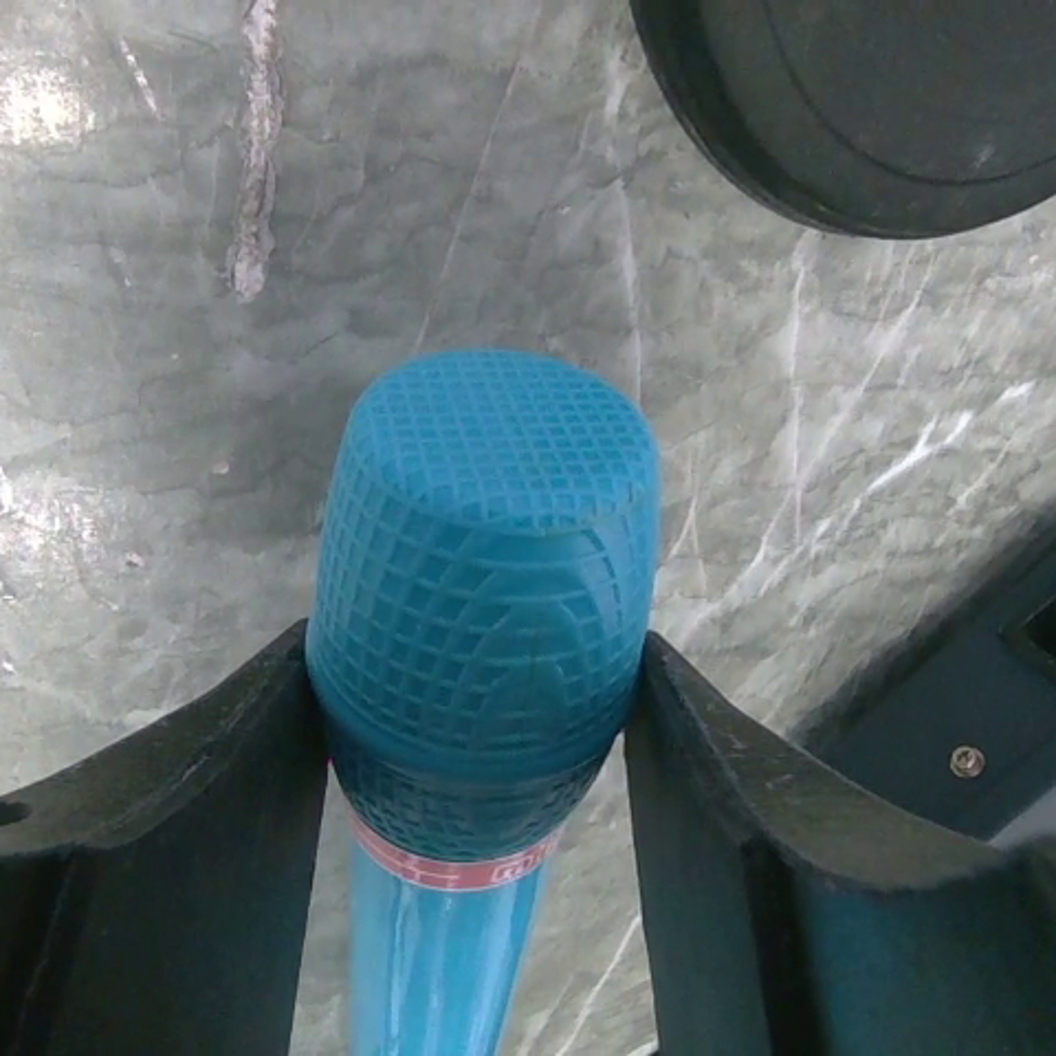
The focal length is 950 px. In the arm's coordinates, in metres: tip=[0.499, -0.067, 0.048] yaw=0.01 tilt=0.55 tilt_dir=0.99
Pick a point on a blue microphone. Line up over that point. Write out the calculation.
Blue microphone: at (478, 621)
Spot straight below the gripper: (486, 645)
Offset right in the image ≈ -0.011 m
Offset up in the image ≈ 0.023 m
Image right, in the arm's axes = (cos(yaw), sin(yaw)) = (cos(0.01), sin(0.01)) = (1.000, 0.010)
Image up, in the arm's axes = (-sin(yaw), cos(yaw)) = (-0.010, 1.000)
Move = offset right · image right + offset up · image up = -0.011 · (1.000, 0.010) + 0.023 · (-0.010, 1.000) = (-0.011, 0.023) m
Target = tip + move = (0.499, -0.067) + (-0.011, 0.023) = (0.488, -0.044) m
Length of the move = √((-0.011)² + 0.023²) = 0.025 m
Already lined up (within 0.02 m)? 0.025 ≥ 0.02, so no
